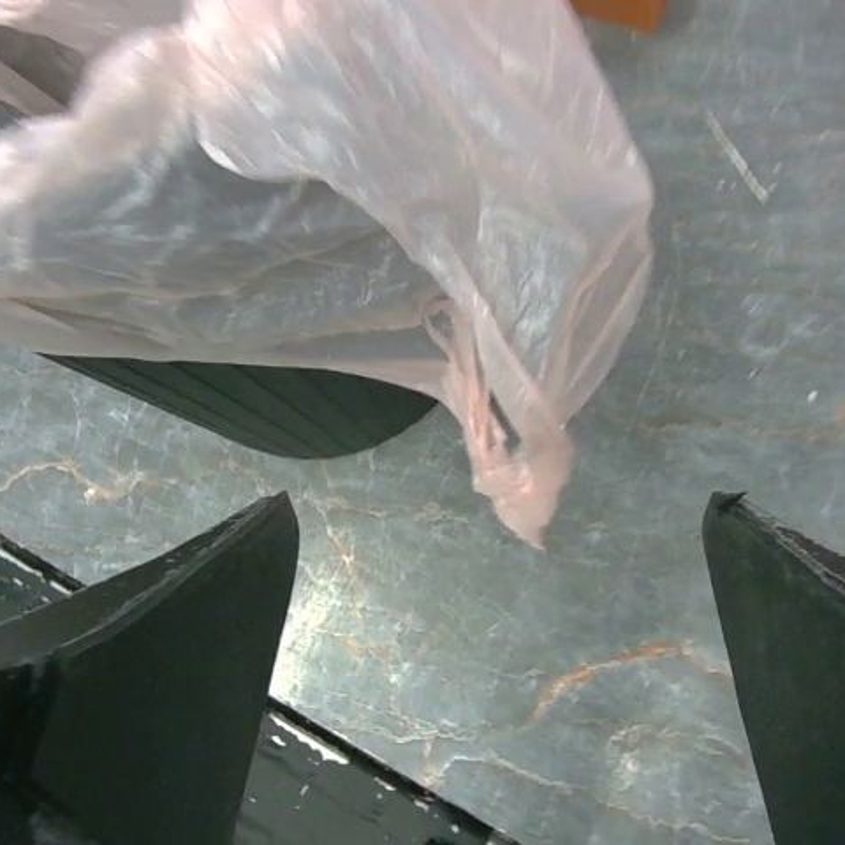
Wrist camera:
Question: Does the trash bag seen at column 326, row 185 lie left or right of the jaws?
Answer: left

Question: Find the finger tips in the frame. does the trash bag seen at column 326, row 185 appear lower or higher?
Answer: Higher

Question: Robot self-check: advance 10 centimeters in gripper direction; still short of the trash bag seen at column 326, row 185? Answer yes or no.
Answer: No

